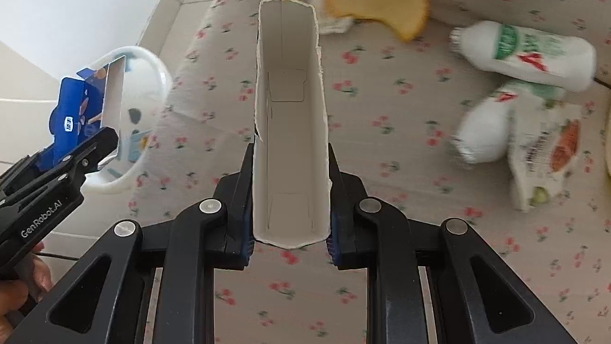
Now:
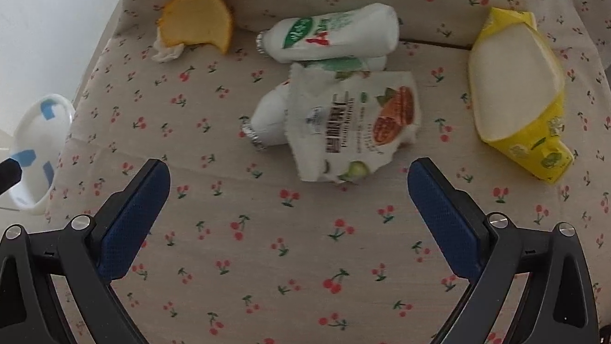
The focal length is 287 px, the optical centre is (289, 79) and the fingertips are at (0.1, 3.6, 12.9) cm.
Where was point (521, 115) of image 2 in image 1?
out of view
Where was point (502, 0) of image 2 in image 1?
out of view
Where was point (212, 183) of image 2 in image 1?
[394, 196]
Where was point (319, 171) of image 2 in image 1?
[526, 197]
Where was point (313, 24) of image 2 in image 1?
[519, 37]
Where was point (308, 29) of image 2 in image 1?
[516, 43]
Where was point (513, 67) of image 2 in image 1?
out of view
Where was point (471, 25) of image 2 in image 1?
out of view
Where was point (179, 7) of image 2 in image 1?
out of view
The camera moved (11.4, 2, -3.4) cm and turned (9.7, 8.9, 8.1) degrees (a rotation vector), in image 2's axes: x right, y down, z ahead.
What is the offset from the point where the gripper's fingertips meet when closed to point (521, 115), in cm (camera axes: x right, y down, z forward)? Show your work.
Same point in image 1: out of view, so can't triangulate
Depth ≈ 13.3 cm
Right of the camera ≈ 14.3 cm
Down from the camera ≈ 2.2 cm
Offset = (right, down, depth) - fingertips = (14.3, 2.2, 13.3) - (0.1, 3.6, 12.9) = (14.2, -1.4, 0.4) cm
Is that point where the fingertips would close? no
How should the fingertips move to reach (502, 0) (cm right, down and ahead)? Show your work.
Same point in image 1: out of view, so can't triangulate
Depth ≈ 16.9 cm
Right of the camera ≈ 16.3 cm
Down from the camera ≈ -6.1 cm
Offset = (right, down, depth) - fingertips = (16.3, -6.1, 16.9) - (0.1, 3.6, 12.9) = (16.2, -9.7, 4.0) cm
Is that point where the fingertips would close? no
